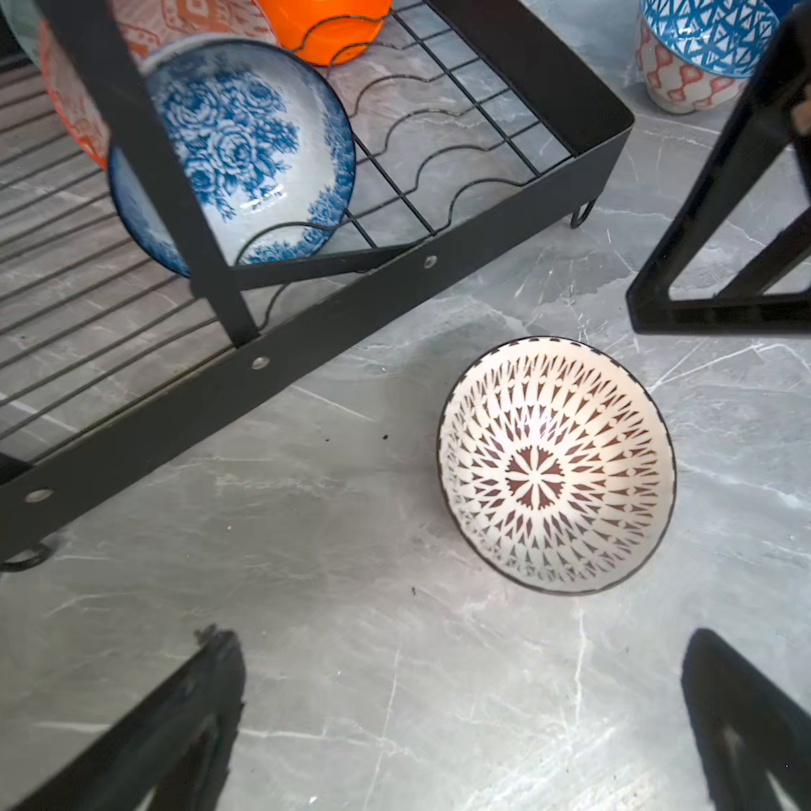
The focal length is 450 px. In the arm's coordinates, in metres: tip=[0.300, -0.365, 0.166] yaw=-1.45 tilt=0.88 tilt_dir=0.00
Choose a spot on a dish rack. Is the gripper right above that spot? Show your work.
Dish rack: at (39, 364)
Going straight down, the gripper lands at: (419, 628)
Offset right in the image ≈ -0.213 m
Offset up in the image ≈ 0.127 m
Image right, in the arm's axes = (cos(yaw), sin(yaw)) = (cos(-1.45), sin(-1.45)) = (0.121, -0.993)
Image up, in the arm's axes = (-sin(yaw), cos(yaw)) = (0.993, 0.121)
Move = offset right × image right + offset up × image up = -0.213 × (0.121, -0.993) + 0.127 × (0.993, 0.121) = (0.100, 0.227) m
New position = tip + move = (0.300, -0.365) + (0.100, 0.227) = (0.400, -0.138) m
Distance to move = √(0.100² + 0.227²) = 0.248 m
Lined up (within 0.02 m)? 0.248 ≥ 0.02, so no
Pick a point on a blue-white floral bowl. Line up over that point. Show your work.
Blue-white floral bowl: at (251, 111)
Going straight down, the gripper lands at: (419, 628)
Offset right in the image ≈ -0.104 m
Offset up in the image ≈ 0.242 m
Image right, in the arm's axes = (cos(yaw), sin(yaw)) = (cos(-1.45), sin(-1.45)) = (0.121, -0.993)
Image up, in the arm's axes = (-sin(yaw), cos(yaw)) = (0.993, 0.121)
Move = offset right × image right + offset up × image up = -0.104 × (0.121, -0.993) + 0.242 × (0.993, 0.121) = (0.228, 0.133) m
New position = tip + move = (0.300, -0.365) + (0.228, 0.133) = (0.528, -0.232) m
Distance to move = √(0.228² + 0.133²) = 0.264 m
Lined up before the move (within 0.02 m)? 0.264 ≥ 0.02, so no
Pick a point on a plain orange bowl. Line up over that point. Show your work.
Plain orange bowl: at (314, 26)
Going straight down, the gripper lands at: (419, 628)
Offset right in the image ≈ -0.090 m
Offset up in the image ≈ 0.376 m
Image right, in the arm's axes = (cos(yaw), sin(yaw)) = (cos(-1.45), sin(-1.45)) = (0.121, -0.993)
Image up, in the arm's axes = (-sin(yaw), cos(yaw)) = (0.993, 0.121)
Move = offset right × image right + offset up × image up = -0.090 × (0.121, -0.993) + 0.376 × (0.993, 0.121) = (0.362, 0.135) m
New position = tip + move = (0.300, -0.365) + (0.362, 0.135) = (0.662, -0.230) m
Distance to move = √(0.362² + 0.135²) = 0.386 m
Lined up before the move (within 0.02 m)? 0.386 ≥ 0.02, so no
